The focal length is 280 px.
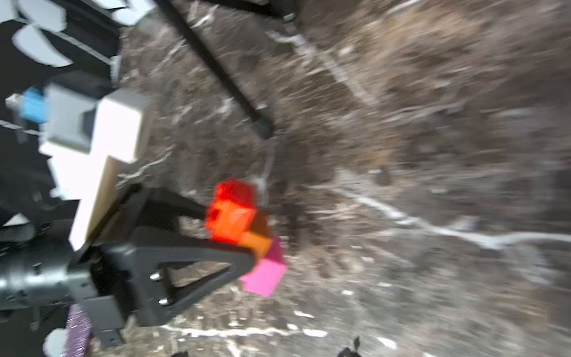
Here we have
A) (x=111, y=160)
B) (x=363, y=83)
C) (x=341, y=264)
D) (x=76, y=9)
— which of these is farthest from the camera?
(x=76, y=9)

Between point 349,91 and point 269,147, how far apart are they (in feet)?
0.308

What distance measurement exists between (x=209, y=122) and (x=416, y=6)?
0.249m

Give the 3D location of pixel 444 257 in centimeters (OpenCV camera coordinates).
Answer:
(10.3, 4.9, 19.0)

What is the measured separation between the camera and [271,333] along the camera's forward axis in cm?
25.4

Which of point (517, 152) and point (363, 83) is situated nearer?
point (517, 152)

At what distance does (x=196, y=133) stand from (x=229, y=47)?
4.43 inches

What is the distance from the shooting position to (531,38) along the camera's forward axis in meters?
0.190

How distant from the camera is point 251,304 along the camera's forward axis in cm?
27.5

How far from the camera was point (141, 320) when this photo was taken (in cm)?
17.0

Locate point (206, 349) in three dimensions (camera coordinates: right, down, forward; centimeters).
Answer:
(-9.0, 18.2, 29.9)

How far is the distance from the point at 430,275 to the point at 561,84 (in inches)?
4.93

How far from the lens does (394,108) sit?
0.230 m

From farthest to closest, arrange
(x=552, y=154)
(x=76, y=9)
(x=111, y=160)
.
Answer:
(x=76, y=9)
(x=552, y=154)
(x=111, y=160)

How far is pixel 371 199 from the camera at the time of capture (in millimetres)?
225

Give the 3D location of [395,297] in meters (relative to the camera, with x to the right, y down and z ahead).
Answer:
(0.077, 0.079, 0.201)

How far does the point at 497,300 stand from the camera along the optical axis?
170 millimetres

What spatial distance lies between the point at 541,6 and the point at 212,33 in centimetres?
34.8

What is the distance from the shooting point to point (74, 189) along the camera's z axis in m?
0.147

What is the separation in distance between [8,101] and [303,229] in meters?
0.634

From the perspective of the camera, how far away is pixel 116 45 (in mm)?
663

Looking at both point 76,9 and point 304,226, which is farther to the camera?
point 76,9
